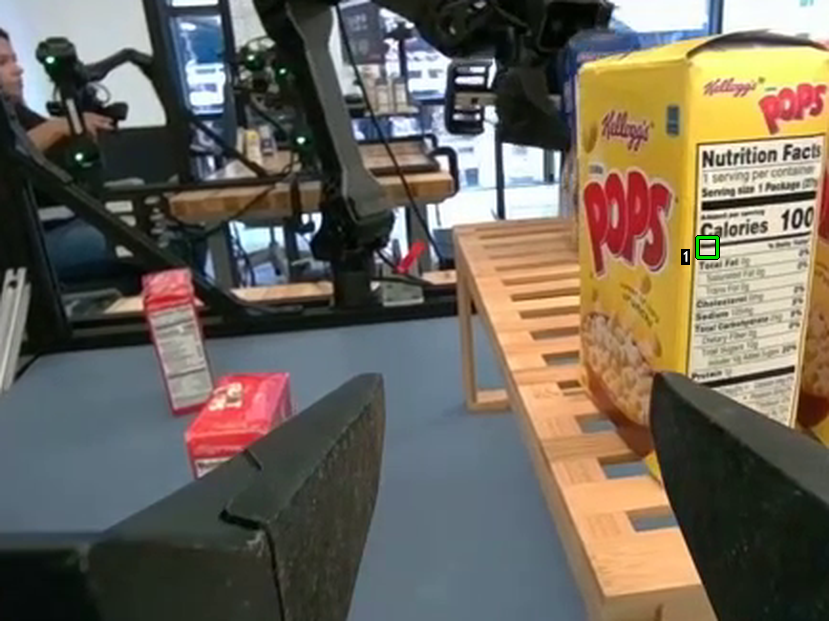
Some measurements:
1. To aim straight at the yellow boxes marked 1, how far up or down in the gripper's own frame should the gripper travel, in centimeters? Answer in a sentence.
The up/down move of the end effector in its own frame that lines it up with the yellow boxes marked 1 is 1.4 centimeters up.
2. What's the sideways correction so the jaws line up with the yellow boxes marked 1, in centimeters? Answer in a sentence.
To be in line with the yellow boxes marked 1, the fingertips should slide 4.8 centimeters to the right.
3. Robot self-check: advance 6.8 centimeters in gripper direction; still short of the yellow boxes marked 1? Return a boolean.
false
